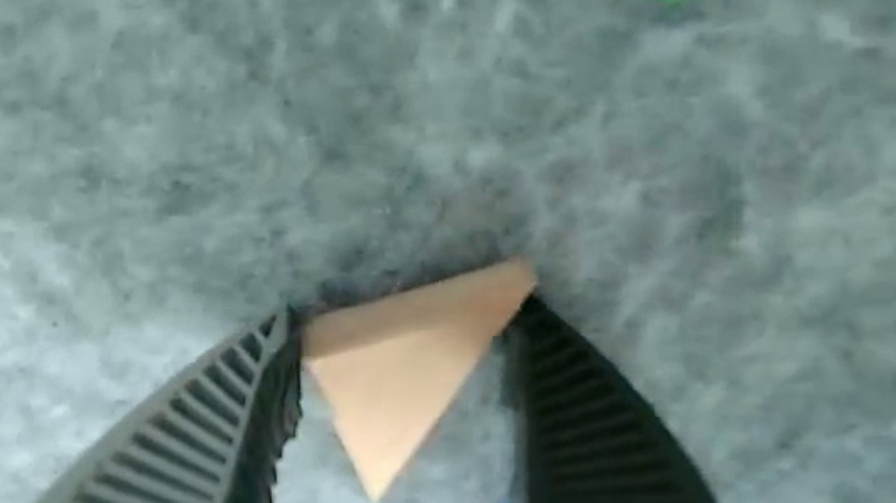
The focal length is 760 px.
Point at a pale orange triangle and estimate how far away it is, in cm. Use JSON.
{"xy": [402, 370], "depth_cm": 10.9}
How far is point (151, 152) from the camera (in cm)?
10.1
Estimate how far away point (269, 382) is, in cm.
10.2
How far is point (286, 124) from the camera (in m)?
0.10
